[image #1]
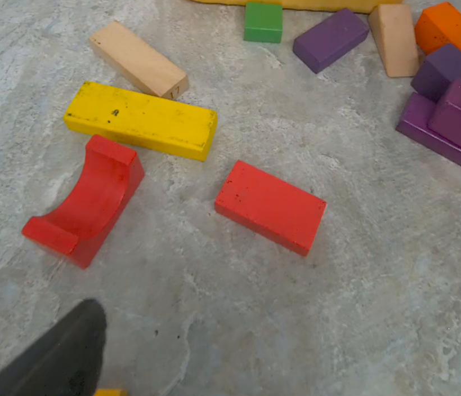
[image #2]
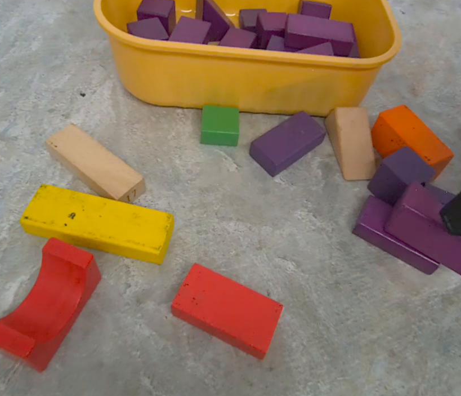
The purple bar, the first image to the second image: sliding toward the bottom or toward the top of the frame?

toward the bottom

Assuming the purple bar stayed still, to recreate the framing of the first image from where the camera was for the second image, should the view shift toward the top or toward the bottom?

toward the bottom

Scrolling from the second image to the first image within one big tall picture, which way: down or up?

down

